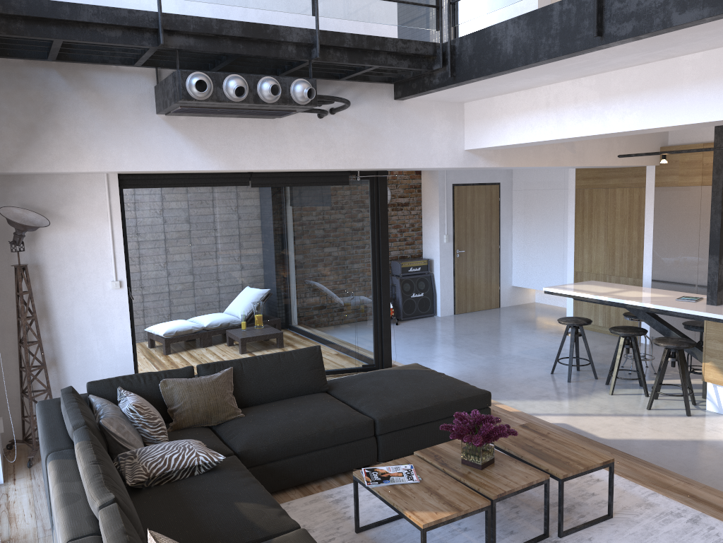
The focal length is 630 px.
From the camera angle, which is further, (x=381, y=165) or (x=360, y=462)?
(x=381, y=165)

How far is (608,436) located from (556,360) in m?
1.76

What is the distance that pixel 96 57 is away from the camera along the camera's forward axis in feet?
14.4

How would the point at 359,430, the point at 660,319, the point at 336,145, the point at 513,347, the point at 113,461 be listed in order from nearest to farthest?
the point at 113,461
the point at 359,430
the point at 336,145
the point at 660,319
the point at 513,347

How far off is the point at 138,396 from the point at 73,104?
2.13 metres

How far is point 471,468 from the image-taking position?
3.37 meters

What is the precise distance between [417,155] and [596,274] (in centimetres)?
401

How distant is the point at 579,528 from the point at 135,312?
14.3 feet

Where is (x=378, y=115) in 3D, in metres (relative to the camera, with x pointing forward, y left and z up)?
(5.62, -0.15, 1.48)

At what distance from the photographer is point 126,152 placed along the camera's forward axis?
4.60 metres

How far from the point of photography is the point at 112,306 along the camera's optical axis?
5046 mm

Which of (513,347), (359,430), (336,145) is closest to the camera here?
(359,430)

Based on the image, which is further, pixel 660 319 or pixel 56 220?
pixel 660 319

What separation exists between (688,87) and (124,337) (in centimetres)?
455

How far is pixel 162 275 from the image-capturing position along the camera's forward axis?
598 cm

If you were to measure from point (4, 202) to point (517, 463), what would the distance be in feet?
13.1

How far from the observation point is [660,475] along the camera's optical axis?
3989 mm

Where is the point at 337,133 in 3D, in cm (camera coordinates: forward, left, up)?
(544, 21, 128)

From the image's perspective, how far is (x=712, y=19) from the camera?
3202 millimetres

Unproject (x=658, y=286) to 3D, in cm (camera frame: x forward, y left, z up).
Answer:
(782, -371, -7)

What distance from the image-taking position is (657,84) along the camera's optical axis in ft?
14.1

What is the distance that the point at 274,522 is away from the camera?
2872mm

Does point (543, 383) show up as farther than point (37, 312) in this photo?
Yes
